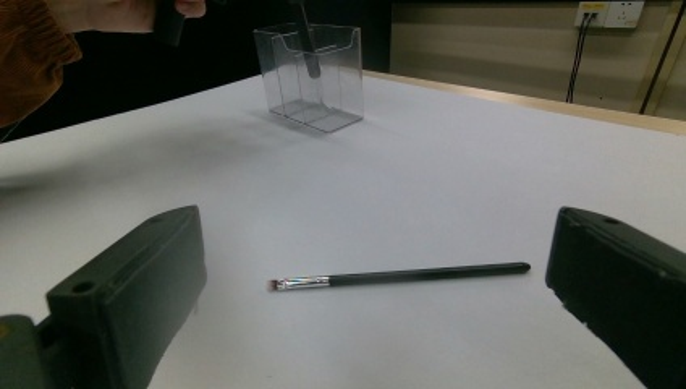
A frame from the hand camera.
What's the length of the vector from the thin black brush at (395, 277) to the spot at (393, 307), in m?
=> 0.019 meters
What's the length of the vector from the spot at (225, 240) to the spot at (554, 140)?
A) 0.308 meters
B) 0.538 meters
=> A) 0.308 meters
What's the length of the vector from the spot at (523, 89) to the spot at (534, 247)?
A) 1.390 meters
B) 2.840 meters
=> A) 1.390 meters
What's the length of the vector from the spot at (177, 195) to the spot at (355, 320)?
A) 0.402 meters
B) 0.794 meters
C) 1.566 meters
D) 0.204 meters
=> D) 0.204 meters
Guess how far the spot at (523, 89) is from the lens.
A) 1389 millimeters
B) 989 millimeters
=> A) 1389 millimeters
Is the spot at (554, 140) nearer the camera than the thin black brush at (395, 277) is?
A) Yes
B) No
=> B) No
